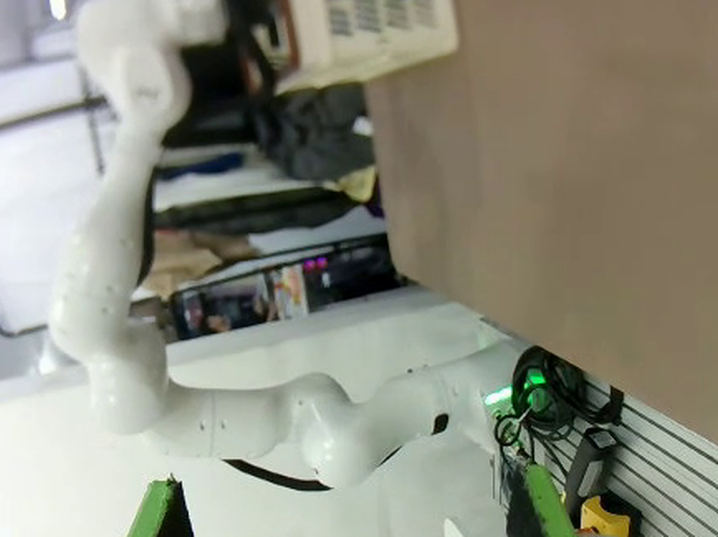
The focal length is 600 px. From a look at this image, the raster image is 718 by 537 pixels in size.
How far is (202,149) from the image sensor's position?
1.74m

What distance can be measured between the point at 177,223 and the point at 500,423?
3.617ft

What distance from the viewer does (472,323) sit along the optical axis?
2228mm

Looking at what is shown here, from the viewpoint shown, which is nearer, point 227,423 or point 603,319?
point 603,319

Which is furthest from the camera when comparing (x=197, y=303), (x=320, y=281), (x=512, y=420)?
(x=320, y=281)

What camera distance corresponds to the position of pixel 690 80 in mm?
370

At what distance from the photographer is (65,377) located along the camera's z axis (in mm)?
1544

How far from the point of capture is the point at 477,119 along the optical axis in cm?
68.8

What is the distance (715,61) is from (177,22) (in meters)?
0.56

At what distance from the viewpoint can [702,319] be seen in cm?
41.1

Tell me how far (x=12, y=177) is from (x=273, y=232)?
0.97 m

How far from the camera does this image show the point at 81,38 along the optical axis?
0.63m

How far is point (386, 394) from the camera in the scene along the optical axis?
0.95m

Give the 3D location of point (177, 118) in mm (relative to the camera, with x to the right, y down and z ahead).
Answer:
(-212, -180, 677)

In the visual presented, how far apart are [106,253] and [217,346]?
1137mm

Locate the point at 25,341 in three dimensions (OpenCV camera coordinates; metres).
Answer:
(-1.229, 0.262, 1.981)

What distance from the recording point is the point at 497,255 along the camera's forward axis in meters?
0.72

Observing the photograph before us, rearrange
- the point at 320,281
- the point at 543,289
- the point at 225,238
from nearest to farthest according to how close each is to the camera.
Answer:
the point at 543,289 → the point at 225,238 → the point at 320,281

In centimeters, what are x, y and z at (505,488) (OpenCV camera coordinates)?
(28.3, 41.6, 107.6)

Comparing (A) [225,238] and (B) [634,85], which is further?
(A) [225,238]

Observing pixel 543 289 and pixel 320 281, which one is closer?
pixel 543 289

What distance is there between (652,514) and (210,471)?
1.30 m

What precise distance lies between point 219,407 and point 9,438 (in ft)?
3.42
